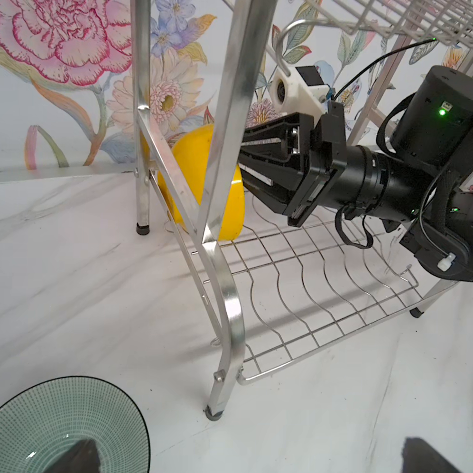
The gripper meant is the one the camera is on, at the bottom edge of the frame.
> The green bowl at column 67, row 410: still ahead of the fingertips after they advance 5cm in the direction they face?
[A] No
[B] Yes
[B] Yes
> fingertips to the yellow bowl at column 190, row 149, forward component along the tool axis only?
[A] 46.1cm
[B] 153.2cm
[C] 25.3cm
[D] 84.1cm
[C] 25.3cm
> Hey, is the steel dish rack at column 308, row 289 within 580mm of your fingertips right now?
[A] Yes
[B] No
[A] Yes
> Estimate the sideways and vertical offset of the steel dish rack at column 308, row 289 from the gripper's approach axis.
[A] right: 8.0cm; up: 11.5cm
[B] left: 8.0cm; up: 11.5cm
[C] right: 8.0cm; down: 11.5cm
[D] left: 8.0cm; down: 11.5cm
[C] right: 8.0cm; down: 11.5cm
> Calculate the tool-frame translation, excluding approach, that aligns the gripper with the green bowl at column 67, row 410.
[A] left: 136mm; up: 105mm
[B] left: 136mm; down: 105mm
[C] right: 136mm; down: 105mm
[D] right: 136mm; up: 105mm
[B] left: 136mm; down: 105mm
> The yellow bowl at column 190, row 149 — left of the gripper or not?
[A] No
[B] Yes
[B] Yes
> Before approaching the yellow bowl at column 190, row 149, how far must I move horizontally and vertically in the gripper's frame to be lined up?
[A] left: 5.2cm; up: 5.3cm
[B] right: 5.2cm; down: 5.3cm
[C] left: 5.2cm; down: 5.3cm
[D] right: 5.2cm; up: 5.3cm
[A] left: 5.2cm; up: 5.3cm
